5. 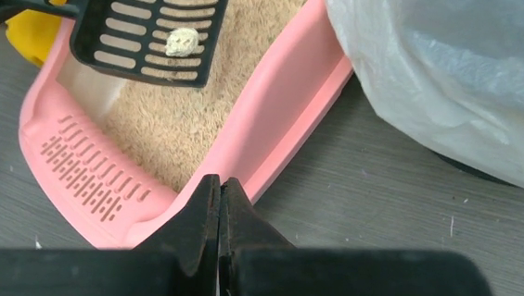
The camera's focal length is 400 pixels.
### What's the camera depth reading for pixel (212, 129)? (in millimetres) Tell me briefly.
The distance from the camera to pixel (212, 129) is 417 mm.

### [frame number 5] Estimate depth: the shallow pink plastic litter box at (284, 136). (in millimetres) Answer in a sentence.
The distance between the lens and the shallow pink plastic litter box at (284, 136) is 322 mm.

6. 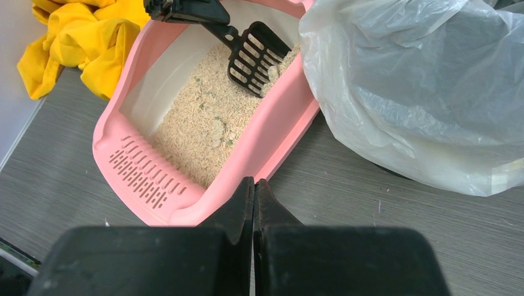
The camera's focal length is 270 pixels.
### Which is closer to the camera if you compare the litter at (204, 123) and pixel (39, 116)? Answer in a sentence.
In the comparison between the litter at (204, 123) and pixel (39, 116), the closer to the camera is the litter at (204, 123).

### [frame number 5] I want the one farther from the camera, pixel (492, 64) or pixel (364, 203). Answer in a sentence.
Between pixel (492, 64) and pixel (364, 203), the one lying at greater depth is pixel (364, 203).

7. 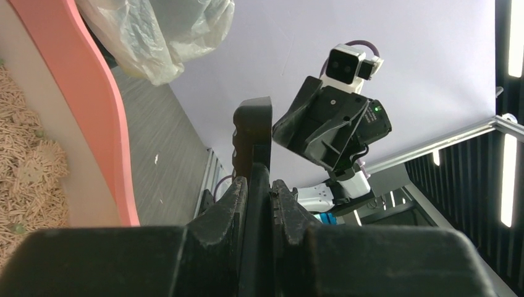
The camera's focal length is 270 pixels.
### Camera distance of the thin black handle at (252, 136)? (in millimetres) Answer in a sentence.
The depth at the thin black handle at (252, 136) is 177 mm.

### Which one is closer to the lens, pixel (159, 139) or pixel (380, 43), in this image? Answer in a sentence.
Of pixel (159, 139) and pixel (380, 43), the camera is closer to pixel (159, 139).

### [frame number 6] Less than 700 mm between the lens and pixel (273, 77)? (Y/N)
Y

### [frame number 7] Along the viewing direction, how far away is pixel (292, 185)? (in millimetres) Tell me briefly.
The range from the camera to pixel (292, 185) is 989 mm.

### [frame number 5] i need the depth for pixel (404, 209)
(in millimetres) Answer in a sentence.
Relative to the camera, pixel (404, 209) sits at a depth of 363 mm.

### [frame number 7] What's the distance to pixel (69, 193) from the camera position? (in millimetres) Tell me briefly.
The photo places pixel (69, 193) at a depth of 275 mm.

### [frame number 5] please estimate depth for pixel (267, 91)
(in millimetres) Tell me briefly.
From the lens, pixel (267, 91) is about 281 mm away.

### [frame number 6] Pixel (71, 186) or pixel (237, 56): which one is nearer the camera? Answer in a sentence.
Pixel (71, 186) and pixel (237, 56) differ in depth, and the closer of them is pixel (237, 56).

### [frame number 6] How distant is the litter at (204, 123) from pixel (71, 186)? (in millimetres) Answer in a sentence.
distance from pixel (71, 186) to the litter at (204, 123) is roughly 290 mm

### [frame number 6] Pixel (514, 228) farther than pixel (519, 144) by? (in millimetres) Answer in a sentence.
From the viewpoint, pixel (514, 228) is farther than pixel (519, 144) by approximately 156 mm.

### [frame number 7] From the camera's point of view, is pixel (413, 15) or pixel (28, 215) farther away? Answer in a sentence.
Between pixel (28, 215) and pixel (413, 15), the object deeper in the scene is pixel (413, 15).

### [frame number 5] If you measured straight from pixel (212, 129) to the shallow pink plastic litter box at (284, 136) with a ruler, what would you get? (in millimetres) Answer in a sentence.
The distance separating pixel (212, 129) and the shallow pink plastic litter box at (284, 136) is roughly 118 mm.

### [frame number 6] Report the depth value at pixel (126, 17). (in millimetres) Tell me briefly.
The depth at pixel (126, 17) is 571 mm.

